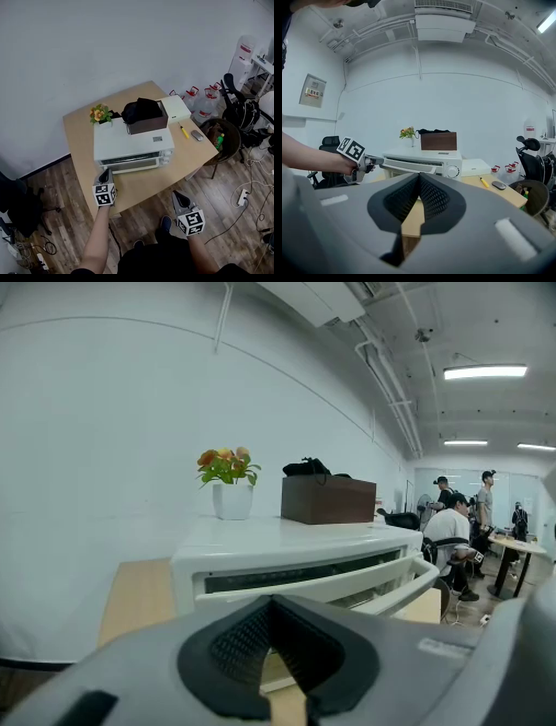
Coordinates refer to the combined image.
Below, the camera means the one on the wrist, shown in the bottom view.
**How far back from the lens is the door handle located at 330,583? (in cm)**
14.2 cm

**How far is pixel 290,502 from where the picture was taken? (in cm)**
35.7 cm

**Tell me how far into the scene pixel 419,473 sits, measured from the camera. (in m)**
4.689 m

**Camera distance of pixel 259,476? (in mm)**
1119 mm

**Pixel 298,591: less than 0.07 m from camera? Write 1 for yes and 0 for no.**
0

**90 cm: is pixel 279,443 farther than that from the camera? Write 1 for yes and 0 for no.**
1

